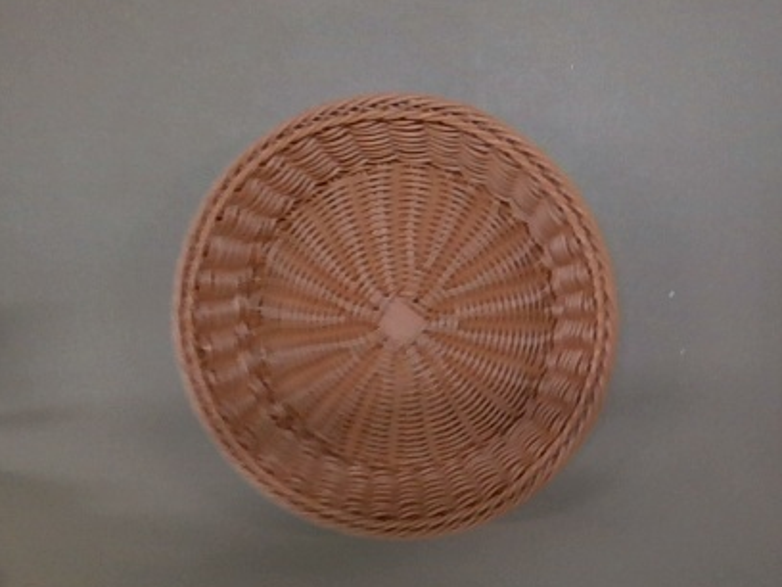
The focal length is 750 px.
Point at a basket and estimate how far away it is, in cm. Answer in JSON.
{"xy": [395, 286], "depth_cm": 53.2}
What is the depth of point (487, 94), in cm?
51.3
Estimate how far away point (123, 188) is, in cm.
53.2
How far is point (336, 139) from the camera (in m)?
0.484
